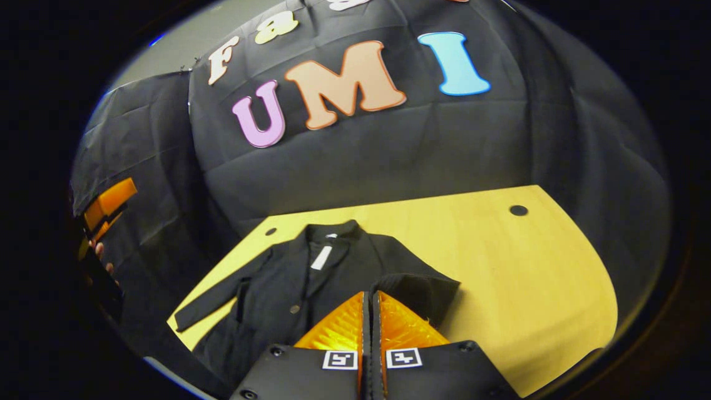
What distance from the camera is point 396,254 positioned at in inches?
17.28

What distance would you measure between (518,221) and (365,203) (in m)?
0.54

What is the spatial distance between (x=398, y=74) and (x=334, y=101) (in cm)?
24.1

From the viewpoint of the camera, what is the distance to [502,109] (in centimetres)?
48.6

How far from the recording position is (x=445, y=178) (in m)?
0.66

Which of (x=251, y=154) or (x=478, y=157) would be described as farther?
(x=251, y=154)

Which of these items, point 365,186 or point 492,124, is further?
point 365,186

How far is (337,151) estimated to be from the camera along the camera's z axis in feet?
2.40

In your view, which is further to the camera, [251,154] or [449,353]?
[251,154]

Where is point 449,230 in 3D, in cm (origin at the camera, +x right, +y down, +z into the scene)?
(23.4, 8.0, 47.3)

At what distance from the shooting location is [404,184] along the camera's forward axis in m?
0.72

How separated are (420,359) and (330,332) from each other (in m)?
0.05

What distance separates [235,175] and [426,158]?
2.890 feet

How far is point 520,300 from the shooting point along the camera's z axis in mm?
222

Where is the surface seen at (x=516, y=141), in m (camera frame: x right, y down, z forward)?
(0.529, -0.246, 0.514)

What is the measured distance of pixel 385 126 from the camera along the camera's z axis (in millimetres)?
644

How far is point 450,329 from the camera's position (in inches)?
9.13
